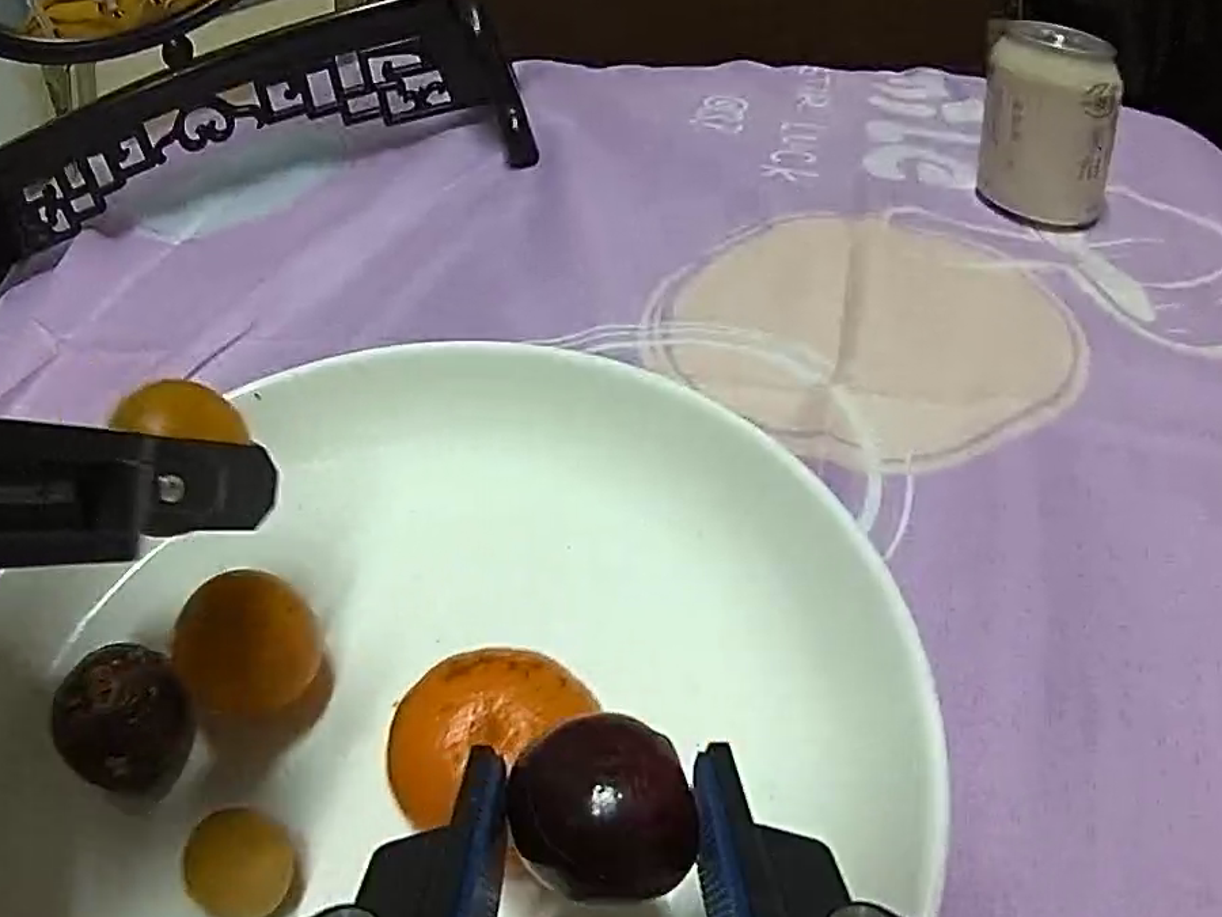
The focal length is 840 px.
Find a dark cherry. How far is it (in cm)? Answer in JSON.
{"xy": [599, 803], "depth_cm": 11.2}
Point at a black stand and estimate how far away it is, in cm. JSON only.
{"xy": [417, 56], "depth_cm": 42.5}
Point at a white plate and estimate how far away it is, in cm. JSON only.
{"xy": [576, 510], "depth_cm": 22.2}
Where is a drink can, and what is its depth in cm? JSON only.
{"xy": [1051, 80], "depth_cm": 27.5}
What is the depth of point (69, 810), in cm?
18.0
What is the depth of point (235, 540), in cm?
23.1
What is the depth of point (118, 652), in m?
0.189
